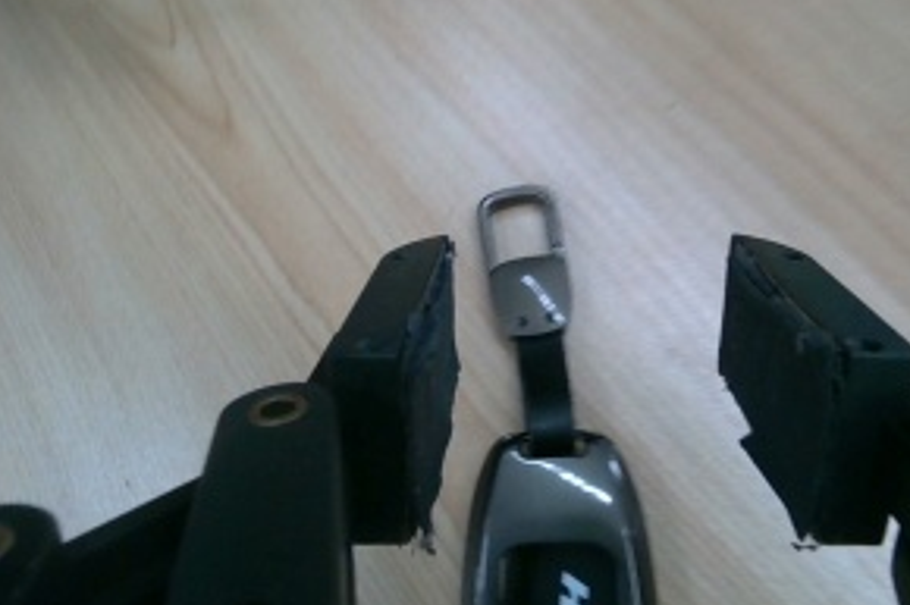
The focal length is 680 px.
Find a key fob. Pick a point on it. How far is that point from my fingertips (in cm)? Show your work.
Where the fingertips would meet: pixel (586, 290), depth ≈ 11.2 cm
Key fob: pixel (560, 572), depth ≈ 14.3 cm
Ahead = object depth - fingertip depth = 14.3 - 11.2 = 3.1 cm
Right of the fingertips ≈ -0.3 cm
Down from the fingertips ≈ 6.1 cm
Straight-line distance = √(ahead² + right² + down²) = √(3.1² + (-0.3)² + 6.1²) = 6.8 cm
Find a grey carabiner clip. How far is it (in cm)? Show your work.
Pixel: (531, 277)
Opposite edges: (488, 267), (563, 254)
Apparent size = √((563 - 488)² + (267 - 254)²) = 76 px
Actual size ≈ 1.9 cm
Distance from the camera = focal length × actual size / apparent size = 680 × 1.9 / 76 = 17.0 cm
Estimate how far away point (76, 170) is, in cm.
20.1
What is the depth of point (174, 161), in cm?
20.1
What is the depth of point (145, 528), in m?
0.062
